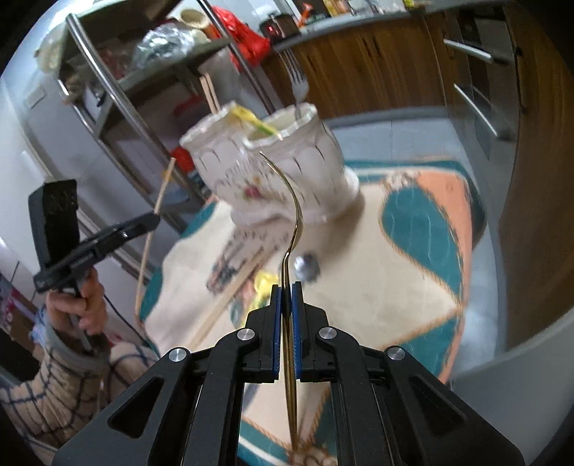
depth of the surface at <392, 69>: 98.1 centimeters
depth at the surface at <328, 95>: 133.2 centimeters
the surface at <320, 284> distance from viewpoint: 20.4 centimeters
3D distance between the surface at <354, 312> and the surface at <344, 334>: 10.1 centimeters
the surface at <345, 181> distance from lens: 23.5 centimeters
